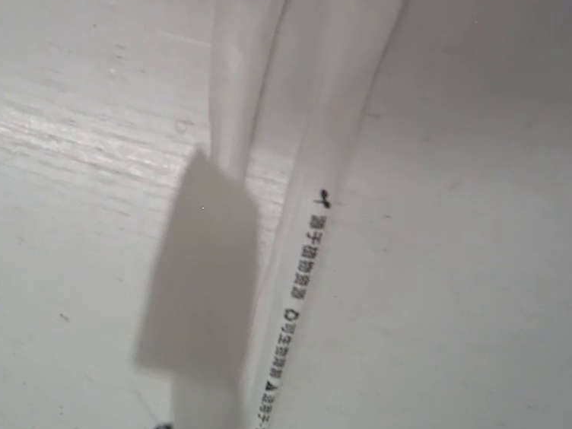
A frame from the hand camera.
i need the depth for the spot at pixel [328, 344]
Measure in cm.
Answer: 16.1
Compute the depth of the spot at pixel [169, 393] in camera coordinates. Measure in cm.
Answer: 17.9
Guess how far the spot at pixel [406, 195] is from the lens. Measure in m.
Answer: 0.132
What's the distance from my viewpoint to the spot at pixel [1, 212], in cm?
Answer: 14.1
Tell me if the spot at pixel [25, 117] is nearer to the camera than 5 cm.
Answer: nope
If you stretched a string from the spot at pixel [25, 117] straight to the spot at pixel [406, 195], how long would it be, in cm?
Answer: 9.9
